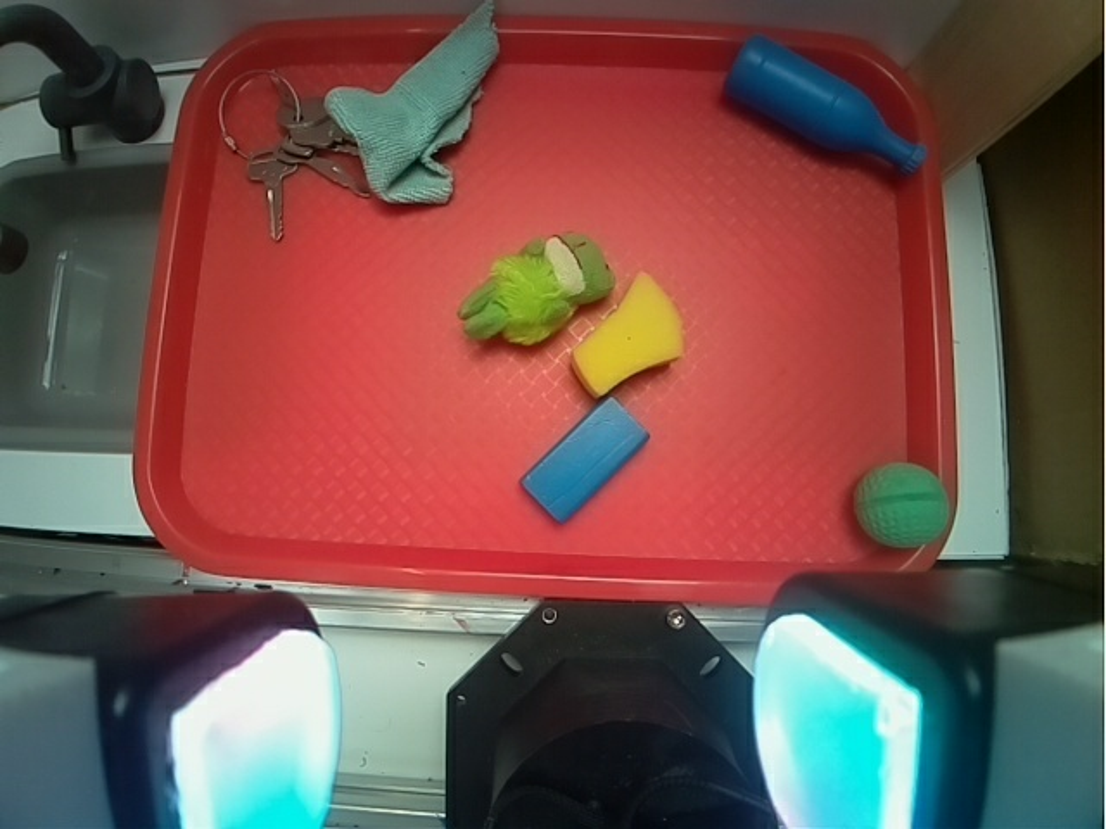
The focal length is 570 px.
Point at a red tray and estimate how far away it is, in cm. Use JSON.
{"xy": [209, 499], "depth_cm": 29.7}
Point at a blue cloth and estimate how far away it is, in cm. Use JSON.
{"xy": [412, 107], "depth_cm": 29.6}
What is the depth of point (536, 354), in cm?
29.9
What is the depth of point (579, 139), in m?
0.311
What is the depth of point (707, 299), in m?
0.300
